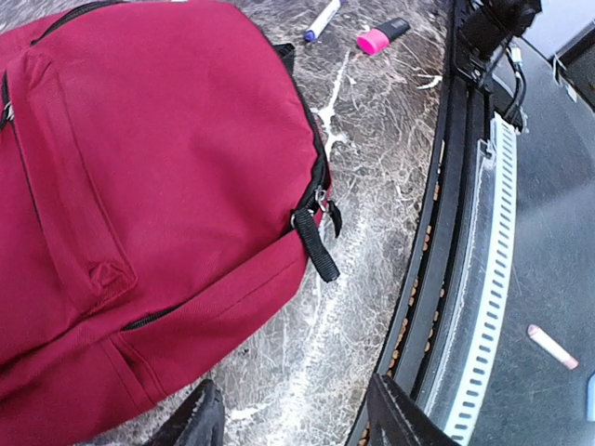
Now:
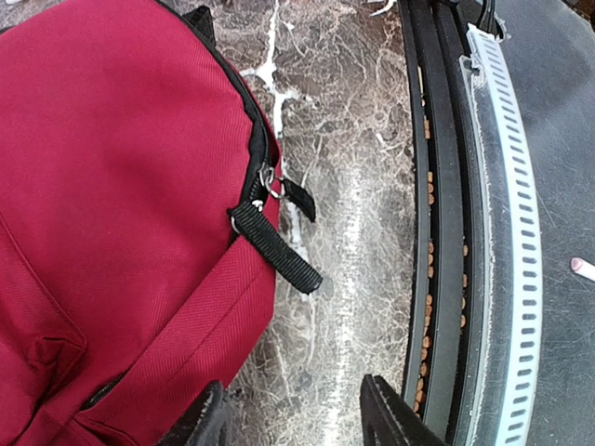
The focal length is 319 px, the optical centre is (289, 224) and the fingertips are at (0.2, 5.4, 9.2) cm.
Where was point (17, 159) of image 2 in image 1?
[111, 119]
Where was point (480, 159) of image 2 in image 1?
[471, 226]
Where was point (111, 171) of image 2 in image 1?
[195, 155]
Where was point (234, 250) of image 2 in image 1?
[286, 238]
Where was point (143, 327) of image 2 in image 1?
[194, 279]
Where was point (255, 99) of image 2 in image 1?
[320, 137]
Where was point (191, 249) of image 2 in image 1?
[247, 231]
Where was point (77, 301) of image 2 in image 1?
[138, 246]
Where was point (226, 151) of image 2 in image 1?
[294, 169]
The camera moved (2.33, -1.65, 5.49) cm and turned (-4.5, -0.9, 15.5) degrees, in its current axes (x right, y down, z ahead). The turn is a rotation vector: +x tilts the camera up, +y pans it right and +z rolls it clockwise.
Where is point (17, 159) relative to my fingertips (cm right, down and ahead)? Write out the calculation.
In image 1: (111, 119)
Lens distortion: too large to triangulate
Depth ≈ 15.0 cm
Right of the camera ≈ -17.5 cm
Down from the camera ≈ -4.2 cm
Offset = (right, down, depth) − fingertips = (-17.5, -4.2, 15.0) − (0.2, 5.4, 9.2) = (-17.7, -9.6, 5.8) cm
Would the fingertips close on that exact spot? no
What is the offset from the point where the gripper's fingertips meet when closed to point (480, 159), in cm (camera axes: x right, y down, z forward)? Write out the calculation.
In image 1: (471, 226)
Lens distortion: too large to triangulate
Depth ≈ 21.7 cm
Right of the camera ≈ 15.0 cm
Down from the camera ≈ -5.1 cm
Offset = (right, down, depth) − fingertips = (15.0, -5.1, 21.7) − (0.2, 5.4, 9.2) = (14.8, -10.5, 12.5) cm
Would the fingertips close on that exact spot? no
